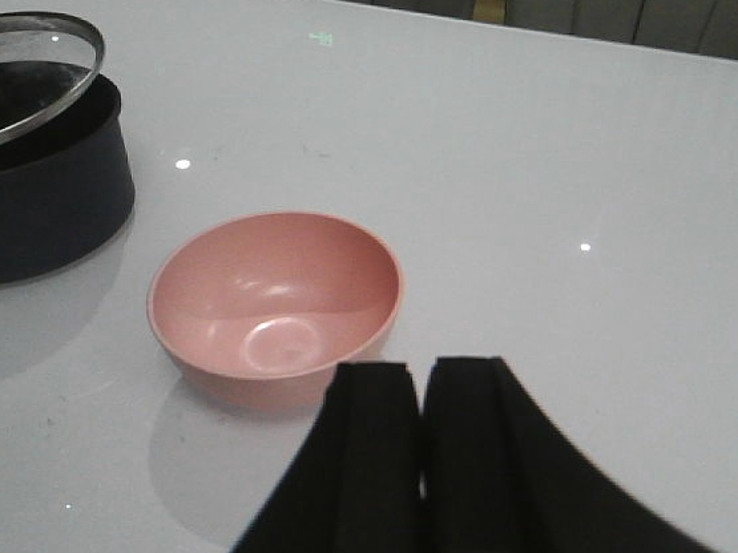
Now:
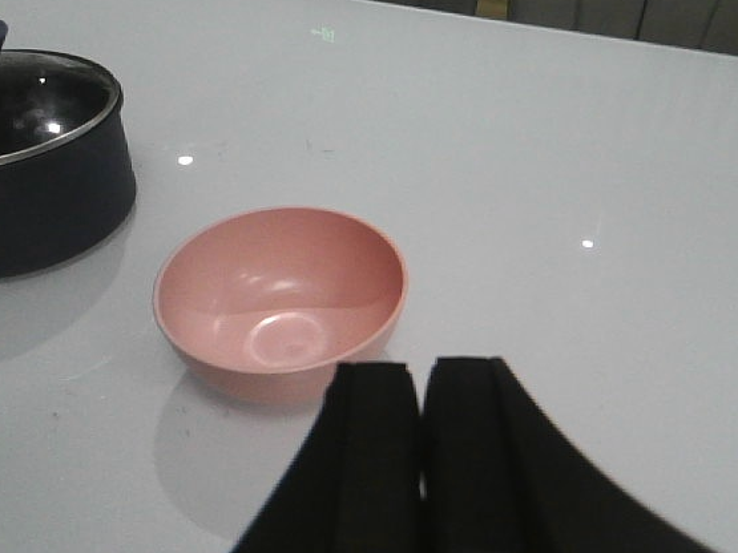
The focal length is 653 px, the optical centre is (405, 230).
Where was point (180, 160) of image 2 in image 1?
[177, 164]
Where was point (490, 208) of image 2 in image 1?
[486, 211]
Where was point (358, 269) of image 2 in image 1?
[354, 273]
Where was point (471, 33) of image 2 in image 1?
[468, 38]
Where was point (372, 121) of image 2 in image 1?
[369, 125]
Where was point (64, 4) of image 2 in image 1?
[61, 9]
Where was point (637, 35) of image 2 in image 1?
[634, 39]
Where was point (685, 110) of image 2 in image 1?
[682, 114]
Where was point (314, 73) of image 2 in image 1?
[311, 78]
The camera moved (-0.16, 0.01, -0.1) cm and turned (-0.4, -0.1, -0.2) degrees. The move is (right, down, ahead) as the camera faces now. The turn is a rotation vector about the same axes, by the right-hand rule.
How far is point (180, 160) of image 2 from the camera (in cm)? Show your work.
In image 1: (177, 164)
Lens distortion: small
Without the rotation = (177, 164) rotated by (0.4, 0.1, 0.2) degrees = (178, 159)
Shift in x = 178 - 180 = -2 px, too small to triangulate
Depth: about 55.5 cm
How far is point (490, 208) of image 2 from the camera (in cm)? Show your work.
In image 1: (486, 211)
Lens distortion: small
Without the rotation = (486, 211) rotated by (0.4, 0.1, 0.2) degrees = (487, 207)
Shift in x = 487 - 490 = -3 px, too small to triangulate
Depth: about 52.0 cm
